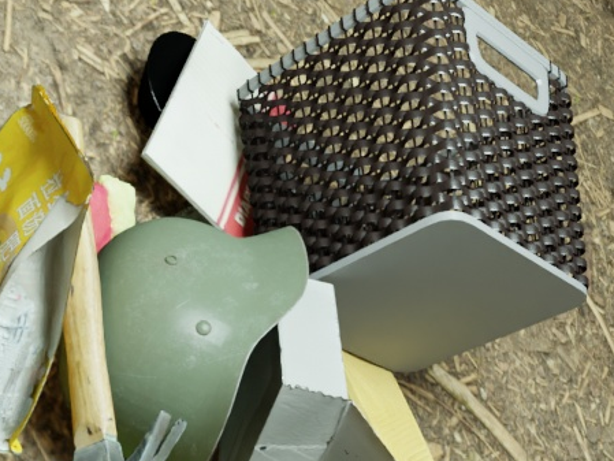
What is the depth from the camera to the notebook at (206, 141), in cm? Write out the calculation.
Edges: (210, 22), (203, 217)
Actual span across the view ≈ 19.2 cm
Apparent span = √((210 − 203)² + (217 − 22)²) = 195 px
Focal length ≈ 1250 px
Distance from the camera = focal length × actual span / apparent span = 1250 × 19.2 / 195 = 123.1 cm
